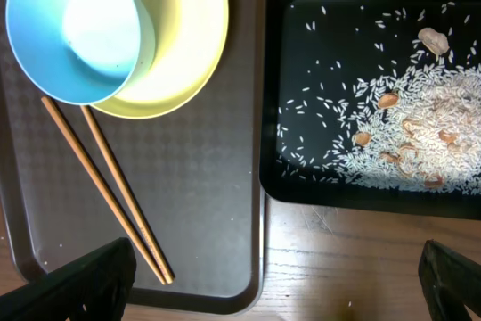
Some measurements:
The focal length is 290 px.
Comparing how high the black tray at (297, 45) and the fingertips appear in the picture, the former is higher.
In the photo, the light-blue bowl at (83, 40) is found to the left of the gripper.
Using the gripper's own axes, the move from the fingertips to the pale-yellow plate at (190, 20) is 78 millimeters to the left, 77 millimeters up and 220 millimeters forward.
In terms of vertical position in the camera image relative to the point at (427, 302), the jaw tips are further up.
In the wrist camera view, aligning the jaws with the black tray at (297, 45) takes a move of 20 millimeters to the right and 56 millimeters up.
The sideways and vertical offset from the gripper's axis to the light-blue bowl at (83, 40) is 187 millimeters to the left and 60 millimeters up.
